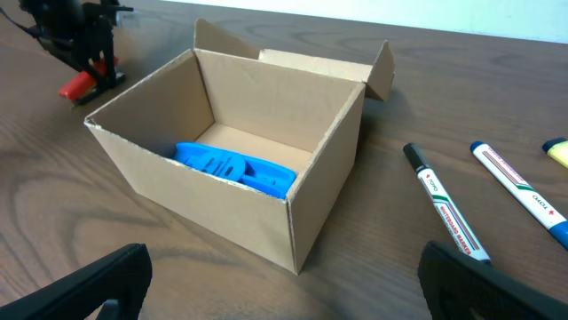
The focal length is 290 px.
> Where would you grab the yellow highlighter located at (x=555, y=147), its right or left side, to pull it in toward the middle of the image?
left
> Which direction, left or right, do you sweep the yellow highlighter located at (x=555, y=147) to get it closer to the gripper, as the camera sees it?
left
